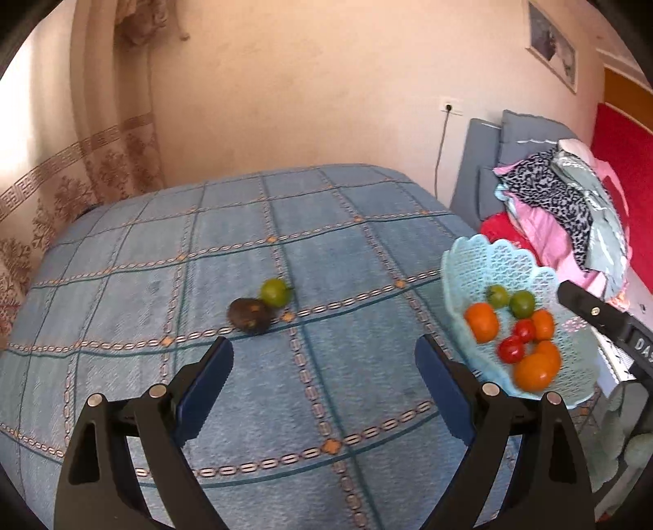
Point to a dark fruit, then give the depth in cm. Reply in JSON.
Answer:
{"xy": [250, 316], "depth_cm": 20.9}

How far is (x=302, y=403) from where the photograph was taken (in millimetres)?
174

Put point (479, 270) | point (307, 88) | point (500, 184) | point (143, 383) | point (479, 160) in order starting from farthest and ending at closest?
1. point (479, 160)
2. point (500, 184)
3. point (307, 88)
4. point (479, 270)
5. point (143, 383)

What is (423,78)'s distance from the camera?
95.7 cm

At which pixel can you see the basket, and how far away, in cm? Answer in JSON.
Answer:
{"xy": [469, 265], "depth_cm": 24.7}

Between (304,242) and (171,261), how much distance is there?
7.12 inches

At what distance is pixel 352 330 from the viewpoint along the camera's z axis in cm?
22.8

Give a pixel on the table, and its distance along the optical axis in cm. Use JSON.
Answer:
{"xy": [123, 285], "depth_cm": 24.4}

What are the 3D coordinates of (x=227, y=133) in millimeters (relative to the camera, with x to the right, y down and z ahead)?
(-440, -614, 961)

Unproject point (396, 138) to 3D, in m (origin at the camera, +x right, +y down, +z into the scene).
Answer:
(0.387, -0.700, 1.172)

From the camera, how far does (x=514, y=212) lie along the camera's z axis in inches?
42.25

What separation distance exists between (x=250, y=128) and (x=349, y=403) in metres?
1.15

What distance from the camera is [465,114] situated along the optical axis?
1.13m

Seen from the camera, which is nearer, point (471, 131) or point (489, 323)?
point (489, 323)

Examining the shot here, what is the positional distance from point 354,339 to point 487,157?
5.199 feet

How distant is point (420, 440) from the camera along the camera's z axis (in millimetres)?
148

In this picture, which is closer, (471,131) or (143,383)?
(143,383)

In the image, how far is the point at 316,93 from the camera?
942 millimetres

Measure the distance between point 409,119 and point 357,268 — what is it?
122.0cm

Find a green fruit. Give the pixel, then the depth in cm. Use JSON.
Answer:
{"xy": [276, 292], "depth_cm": 23.4}

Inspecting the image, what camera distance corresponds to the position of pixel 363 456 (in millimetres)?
142
